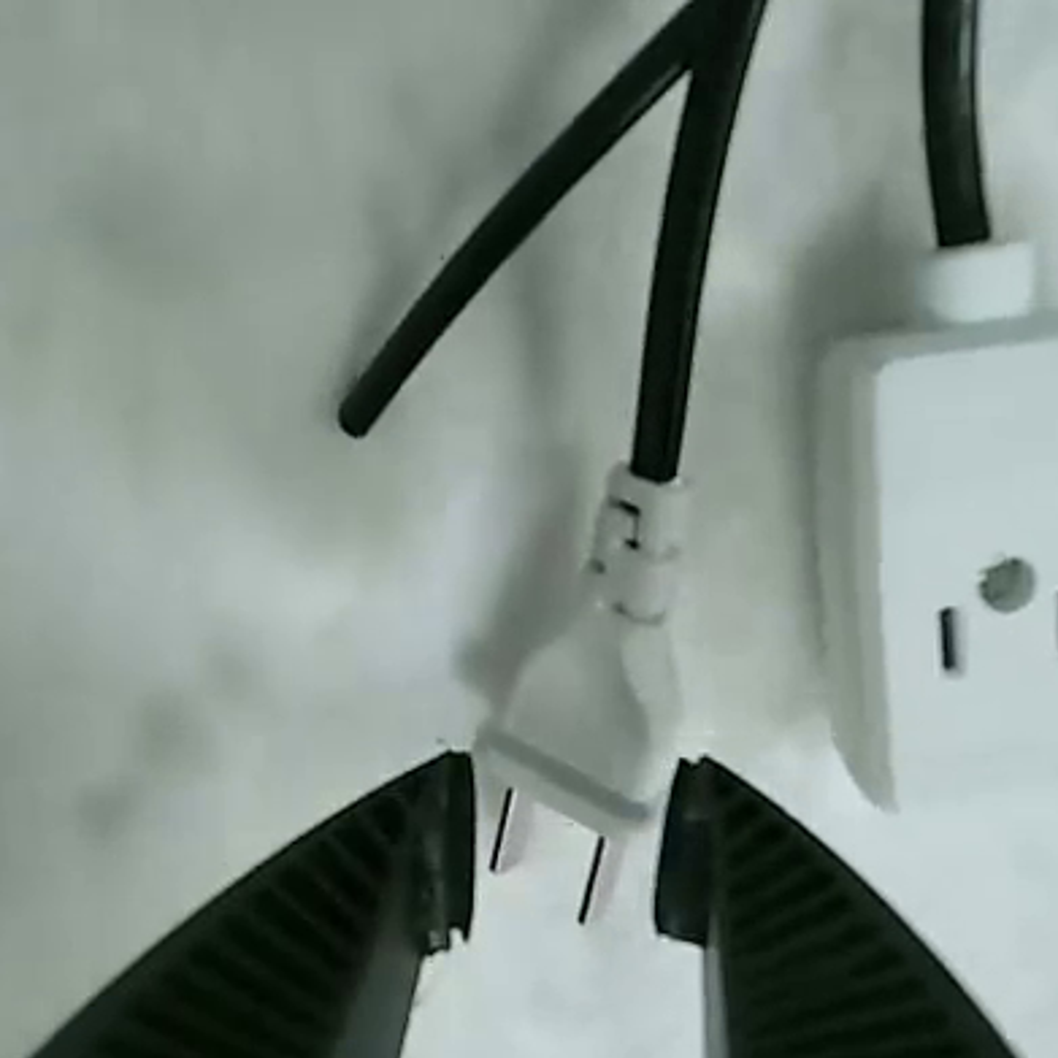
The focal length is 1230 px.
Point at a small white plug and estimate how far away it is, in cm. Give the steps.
Location: (580, 742)
Endpoints: (538, 653), (678, 724)
Size in the image = √((678 − 538)² + (724 − 653)²) = 157 px
Actual size ≈ 1.8 cm
Depth = focal length × actual size / size in the image = 1230 × 1.8 / 157 = 14.1 cm
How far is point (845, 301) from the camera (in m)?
0.13
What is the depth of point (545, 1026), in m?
0.17
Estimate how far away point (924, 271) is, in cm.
12.1
